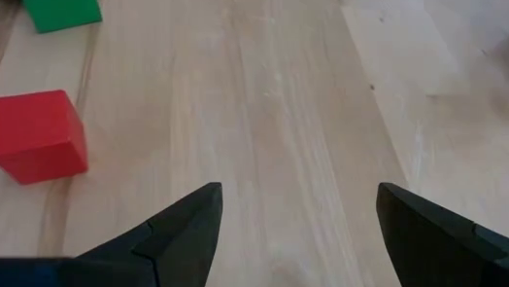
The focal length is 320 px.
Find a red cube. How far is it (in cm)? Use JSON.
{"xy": [36, 137], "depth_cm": 13.2}
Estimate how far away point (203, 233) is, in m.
0.086
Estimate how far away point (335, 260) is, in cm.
16.2
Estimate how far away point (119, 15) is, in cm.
21.6
